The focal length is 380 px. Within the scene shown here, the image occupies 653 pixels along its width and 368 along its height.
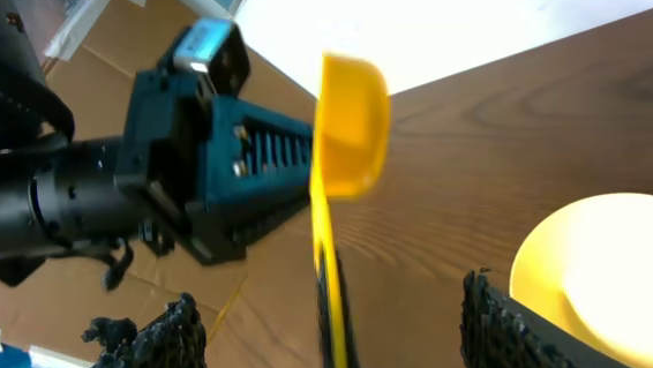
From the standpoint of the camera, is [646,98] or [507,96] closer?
[646,98]

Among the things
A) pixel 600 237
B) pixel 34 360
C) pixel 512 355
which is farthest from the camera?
pixel 34 360

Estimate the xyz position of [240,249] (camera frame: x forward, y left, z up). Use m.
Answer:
(0.192, 0.044, -0.034)

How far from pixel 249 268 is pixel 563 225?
0.781 m

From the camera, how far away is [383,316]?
1.575 feet

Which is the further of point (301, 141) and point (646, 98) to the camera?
point (646, 98)

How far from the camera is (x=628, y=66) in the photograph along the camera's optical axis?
15.47 inches

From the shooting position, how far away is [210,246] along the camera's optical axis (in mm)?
185

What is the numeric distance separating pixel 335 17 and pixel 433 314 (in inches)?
20.92

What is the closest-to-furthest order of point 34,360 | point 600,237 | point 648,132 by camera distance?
1. point 600,237
2. point 648,132
3. point 34,360

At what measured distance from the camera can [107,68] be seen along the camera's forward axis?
2.654ft

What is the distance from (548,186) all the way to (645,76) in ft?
0.449

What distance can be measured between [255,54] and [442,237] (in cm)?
69.4

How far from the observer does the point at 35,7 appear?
2.475ft

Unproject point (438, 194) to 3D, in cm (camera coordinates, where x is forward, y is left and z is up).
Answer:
(52.0, -15.5, -1.4)

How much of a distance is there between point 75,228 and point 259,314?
643mm

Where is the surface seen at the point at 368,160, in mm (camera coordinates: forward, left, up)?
(141, -16, 9)

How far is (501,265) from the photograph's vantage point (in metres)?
0.384

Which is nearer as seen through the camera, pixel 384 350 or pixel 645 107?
pixel 645 107

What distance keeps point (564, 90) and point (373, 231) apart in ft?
1.045

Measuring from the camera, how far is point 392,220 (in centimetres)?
57.2

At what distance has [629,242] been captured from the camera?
257mm

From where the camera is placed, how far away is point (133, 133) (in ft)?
0.488
